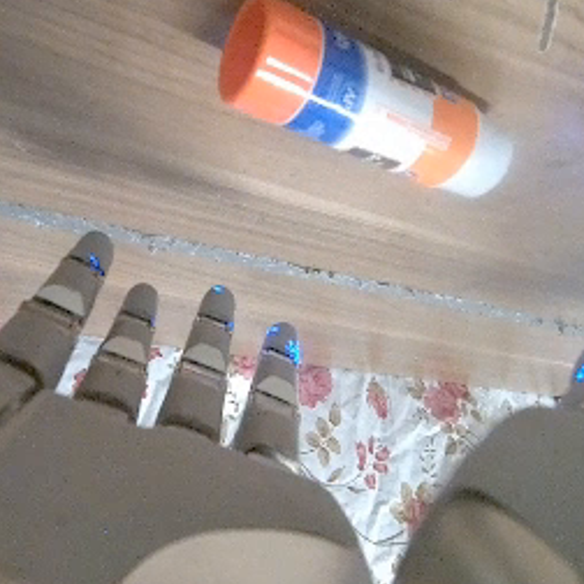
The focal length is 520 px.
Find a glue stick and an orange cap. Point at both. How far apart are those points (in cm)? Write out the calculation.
Glue stick: at (309, 79), depth: about 12.9 cm
Orange cap: at (274, 45), depth: about 12.3 cm
Gap in the image plane: about 1.1 cm
Depth gap = 12.9 - 12.3 = 0.6 cm
Total distance = sqrt(gap in the image plane^2 + depth gap^2) = sqrt(1.1^2 + 0.6^2) = 1.3 cm
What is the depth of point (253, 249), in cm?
29.3
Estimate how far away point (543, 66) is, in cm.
15.5
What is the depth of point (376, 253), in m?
0.295
